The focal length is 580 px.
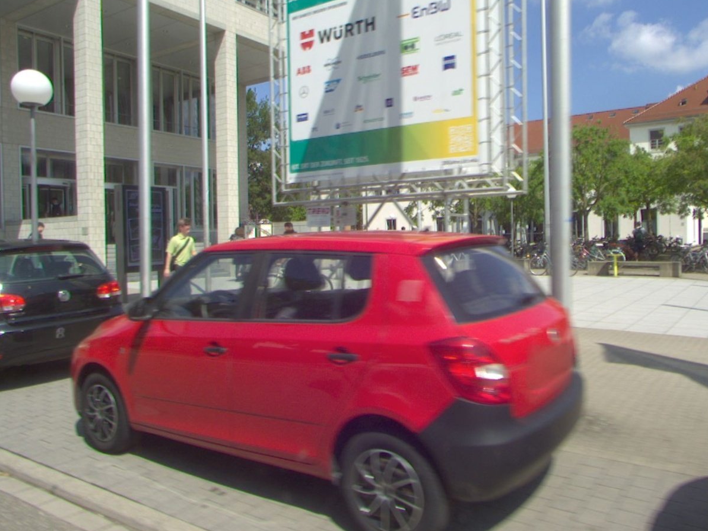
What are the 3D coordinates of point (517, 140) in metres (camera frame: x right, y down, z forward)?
(2.05, -1.50, 7.08)

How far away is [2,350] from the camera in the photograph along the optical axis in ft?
19.3

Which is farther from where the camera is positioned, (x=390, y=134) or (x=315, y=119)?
(x=315, y=119)

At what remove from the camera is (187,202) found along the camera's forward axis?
2737 cm

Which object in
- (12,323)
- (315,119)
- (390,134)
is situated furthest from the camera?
(315,119)

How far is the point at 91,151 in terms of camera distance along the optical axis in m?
18.1

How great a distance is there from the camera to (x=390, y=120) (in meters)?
7.33

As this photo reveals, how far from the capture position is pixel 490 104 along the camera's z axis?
6.54 meters

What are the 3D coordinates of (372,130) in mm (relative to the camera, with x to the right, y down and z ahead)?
(254, -1688, 7502)

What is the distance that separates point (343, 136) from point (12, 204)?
18.2 meters

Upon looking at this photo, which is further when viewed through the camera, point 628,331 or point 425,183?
point 628,331

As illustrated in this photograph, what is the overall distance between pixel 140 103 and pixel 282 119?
1.90m

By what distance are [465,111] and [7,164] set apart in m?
20.0

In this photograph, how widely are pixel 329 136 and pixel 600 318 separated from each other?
6.10m

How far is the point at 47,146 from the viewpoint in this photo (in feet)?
73.4

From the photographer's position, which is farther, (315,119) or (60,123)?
(60,123)

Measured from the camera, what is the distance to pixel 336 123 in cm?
784

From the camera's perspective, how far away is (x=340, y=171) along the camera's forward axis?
786cm

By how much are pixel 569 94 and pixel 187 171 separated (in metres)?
25.4

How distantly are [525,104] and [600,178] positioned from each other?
1891 centimetres

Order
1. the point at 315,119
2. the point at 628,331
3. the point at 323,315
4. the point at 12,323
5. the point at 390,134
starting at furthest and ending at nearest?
the point at 628,331 > the point at 315,119 > the point at 390,134 > the point at 12,323 > the point at 323,315

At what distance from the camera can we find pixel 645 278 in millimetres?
19301

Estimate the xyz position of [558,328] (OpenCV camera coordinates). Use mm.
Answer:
(1109, 326, 3101)
